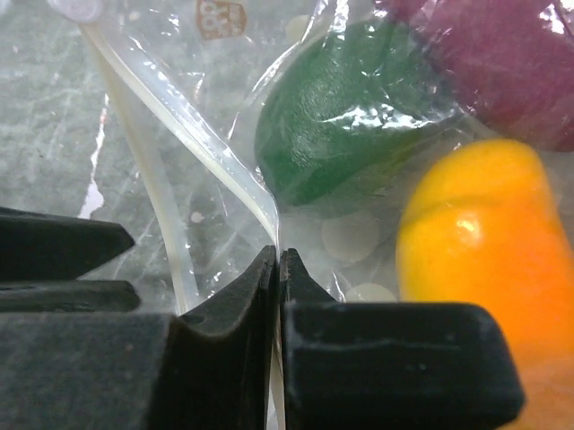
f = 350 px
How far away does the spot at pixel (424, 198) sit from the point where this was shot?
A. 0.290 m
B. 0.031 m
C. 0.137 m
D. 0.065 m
C.
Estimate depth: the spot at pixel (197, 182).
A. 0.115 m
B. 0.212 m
B.
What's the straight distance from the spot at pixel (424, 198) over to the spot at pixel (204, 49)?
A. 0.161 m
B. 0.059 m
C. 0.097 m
A.
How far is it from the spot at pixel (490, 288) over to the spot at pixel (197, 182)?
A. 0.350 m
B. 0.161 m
B.
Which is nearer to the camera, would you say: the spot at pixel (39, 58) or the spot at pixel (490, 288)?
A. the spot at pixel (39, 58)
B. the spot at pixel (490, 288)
B.
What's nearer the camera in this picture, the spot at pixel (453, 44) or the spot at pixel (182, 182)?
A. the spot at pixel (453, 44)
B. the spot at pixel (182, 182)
A.
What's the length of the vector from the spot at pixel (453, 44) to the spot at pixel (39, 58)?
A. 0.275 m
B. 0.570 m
A.
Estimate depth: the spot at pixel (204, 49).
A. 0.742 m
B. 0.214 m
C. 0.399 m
B.
